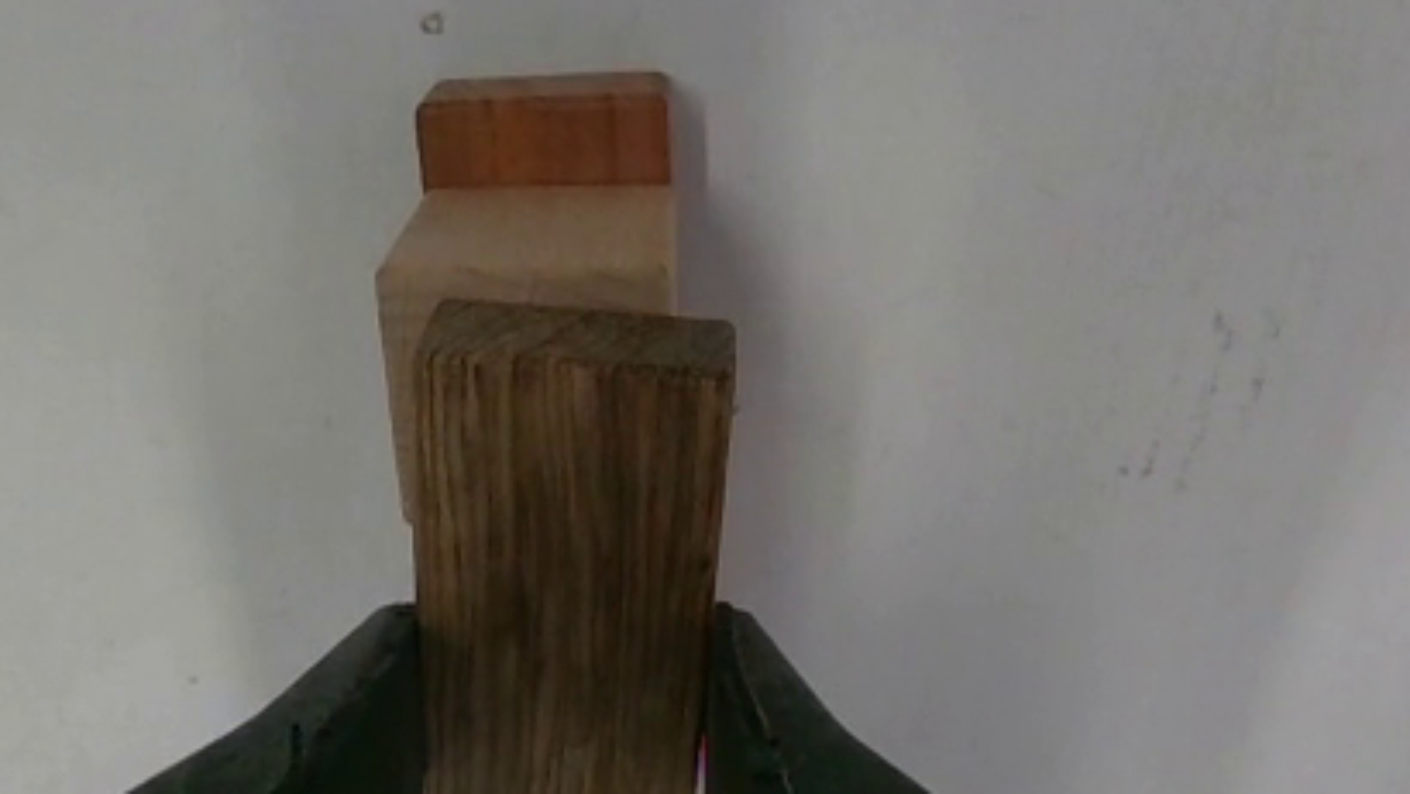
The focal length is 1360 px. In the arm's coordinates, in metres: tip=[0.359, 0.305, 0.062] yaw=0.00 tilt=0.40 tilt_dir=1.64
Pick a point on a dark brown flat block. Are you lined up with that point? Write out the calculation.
Dark brown flat block: pixel (572, 572)
Going straight down, the gripper lands at: (564, 634)
Offset right in the image ~ 0.002 m
Offset up in the image ~ 0.016 m
Image right, in the arm's axes = (cos(yaw), sin(yaw)) = (cos(0.00), sin(0.00)) = (1.000, 0.000)
Image up, in the arm's axes = (-sin(yaw), cos(yaw)) = (0.000, 1.000)
Move = offset right * image right + offset up * image up = 0.002 * (1.000, 0.000) + 0.016 * (0.000, 1.000) = (0.002, 0.016) m
Goal = tip + move = (0.359, 0.305) + (0.002, 0.016) = (0.361, 0.321) m
Distance to move = sqrt(0.002**2 + 0.016**2) = 0.016 m
Lined up (within 0.02 m)? 0.016 < 0.02, so yes
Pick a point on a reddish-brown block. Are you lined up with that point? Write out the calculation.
Reddish-brown block: pixel (545, 132)
Going straight down, the gripper lands at: (564, 634)
Offset right in the image ~ -0.004 m
Offset up in the image ~ 0.047 m
Image right, in the arm's axes = (cos(yaw), sin(yaw)) = (cos(0.00), sin(0.00)) = (1.000, 0.000)
Image up, in the arm's axes = (-sin(yaw), cos(yaw)) = (0.000, 1.000)
Move = offset right * image right + offset up * image up = -0.004 * (1.000, 0.000) + 0.047 * (0.000, 1.000) = (-0.004, 0.047) m
Goal = tip + move = (0.359, 0.305) + (-0.004, 0.047) = (0.355, 0.352) m
Distance to move = sqrt((-0.004)**2 + 0.047**2) = 0.047 m
Lined up (within 0.02 m)? 0.047 >= 0.02, so no
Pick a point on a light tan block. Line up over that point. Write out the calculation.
Light tan block: pixel (527, 266)
Going straight down, the gripper lands at: (564, 634)
Offset right in the image ~ -0.003 m
Offset up in the image ~ 0.041 m
Image right, in the arm's axes = (cos(yaw), sin(yaw)) = (cos(0.00), sin(0.00)) = (1.000, 0.000)
Image up, in the arm's axes = (-sin(yaw), cos(yaw)) = (0.000, 1.000)
Move = offset right * image right + offset up * image up = -0.003 * (1.000, 0.000) + 0.041 * (0.000, 1.000) = (-0.003, 0.041) m
Goal = tip + move = (0.359, 0.305) + (-0.003, 0.041) = (0.356, 0.346) m
Distance to move = sqrt((-0.003)**2 + 0.041**2) = 0.041 m
Lined up before moving (within 0.02 m)? 0.041 >= 0.02, so no
